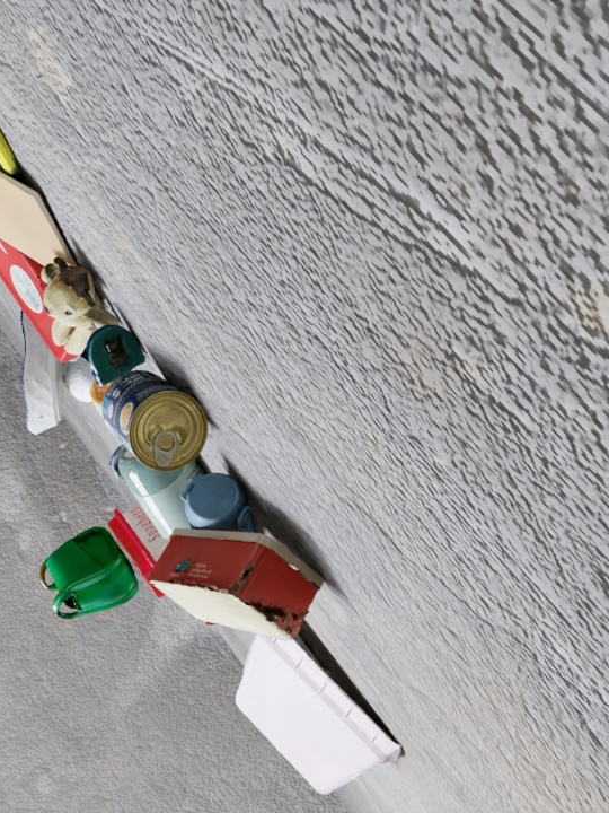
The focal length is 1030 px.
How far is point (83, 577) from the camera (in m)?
1.354
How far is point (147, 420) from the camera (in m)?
0.947
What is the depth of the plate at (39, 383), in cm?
139.6
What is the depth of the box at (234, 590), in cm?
96.8
